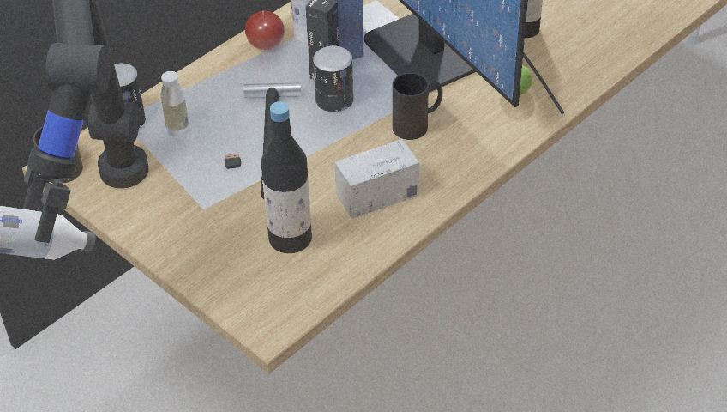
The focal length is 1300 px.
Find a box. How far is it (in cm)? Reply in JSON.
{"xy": [377, 178], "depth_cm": 226.7}
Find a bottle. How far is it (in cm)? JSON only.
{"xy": [285, 186], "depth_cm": 213.7}
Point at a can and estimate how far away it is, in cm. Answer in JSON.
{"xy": [333, 79], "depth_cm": 244.2}
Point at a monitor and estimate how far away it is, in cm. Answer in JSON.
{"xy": [457, 42], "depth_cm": 248.2}
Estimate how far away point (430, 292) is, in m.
3.21
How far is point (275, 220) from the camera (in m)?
2.20
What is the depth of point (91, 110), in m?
2.28
